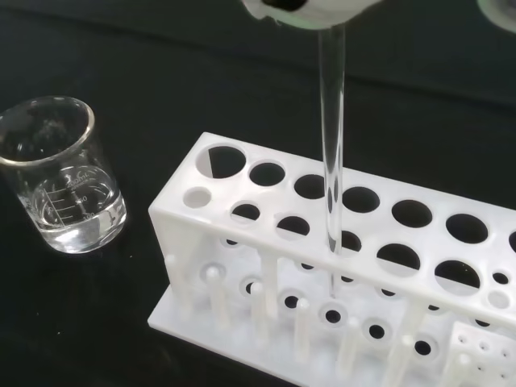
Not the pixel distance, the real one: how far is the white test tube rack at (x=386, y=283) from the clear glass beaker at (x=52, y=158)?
0.206 meters.
